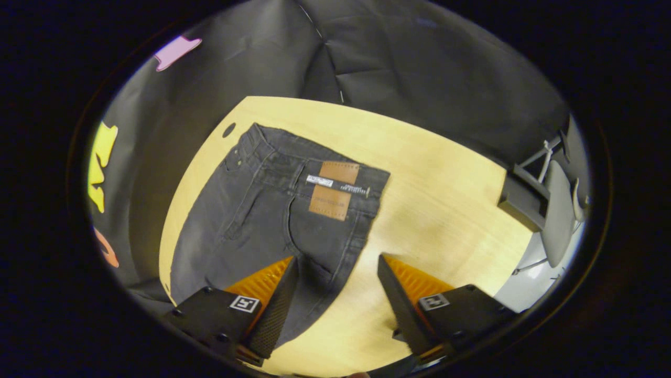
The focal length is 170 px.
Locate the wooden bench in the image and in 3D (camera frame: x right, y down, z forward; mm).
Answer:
[445, 210], at (107, 19, 139)

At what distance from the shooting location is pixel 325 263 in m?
0.15

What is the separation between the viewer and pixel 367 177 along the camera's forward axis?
0.16 meters

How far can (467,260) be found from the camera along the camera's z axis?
11.4cm

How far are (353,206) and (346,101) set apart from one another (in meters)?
0.79

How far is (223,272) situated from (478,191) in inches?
13.82

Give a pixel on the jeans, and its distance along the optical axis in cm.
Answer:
(272,210), 18.8 cm

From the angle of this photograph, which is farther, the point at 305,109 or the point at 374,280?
the point at 305,109

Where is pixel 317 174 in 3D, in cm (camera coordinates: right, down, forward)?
(-2.1, -2.4, 18.4)

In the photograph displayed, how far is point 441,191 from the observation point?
0.480 feet

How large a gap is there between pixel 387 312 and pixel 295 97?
69.9 centimetres

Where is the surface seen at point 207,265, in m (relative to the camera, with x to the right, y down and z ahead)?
(-0.222, 0.141, 0.202)

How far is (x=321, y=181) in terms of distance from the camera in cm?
17.9

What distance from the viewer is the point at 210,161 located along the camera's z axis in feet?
1.07

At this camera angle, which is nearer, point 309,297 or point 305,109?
point 309,297

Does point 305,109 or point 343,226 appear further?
point 305,109

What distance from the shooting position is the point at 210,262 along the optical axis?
200 millimetres

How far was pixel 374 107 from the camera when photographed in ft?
2.41

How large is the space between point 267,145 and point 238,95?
15.94 inches
